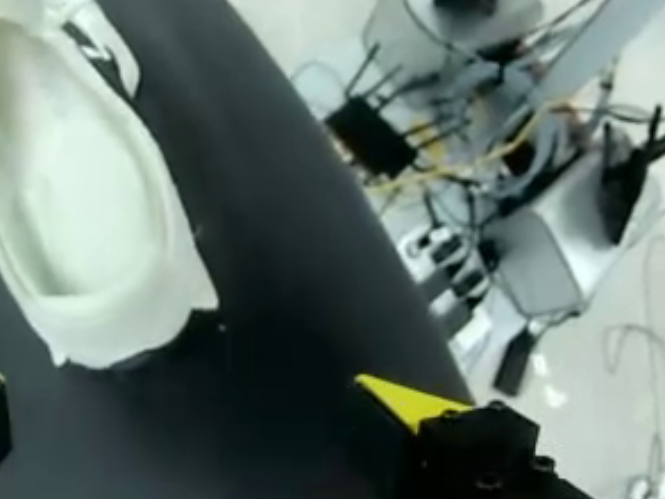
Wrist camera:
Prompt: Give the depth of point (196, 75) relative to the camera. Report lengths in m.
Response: I'd estimate 0.284 meters.

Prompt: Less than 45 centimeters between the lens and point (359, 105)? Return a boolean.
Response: false

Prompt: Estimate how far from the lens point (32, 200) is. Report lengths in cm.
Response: Approximately 17.1 centimeters.

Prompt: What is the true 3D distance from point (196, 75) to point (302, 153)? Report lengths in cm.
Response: The distance is about 8.5 centimeters.

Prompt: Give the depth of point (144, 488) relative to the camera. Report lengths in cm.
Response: Point (144, 488) sits about 22.2 centimeters away.

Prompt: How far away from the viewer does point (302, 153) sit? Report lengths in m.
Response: 0.289 meters, roughly.

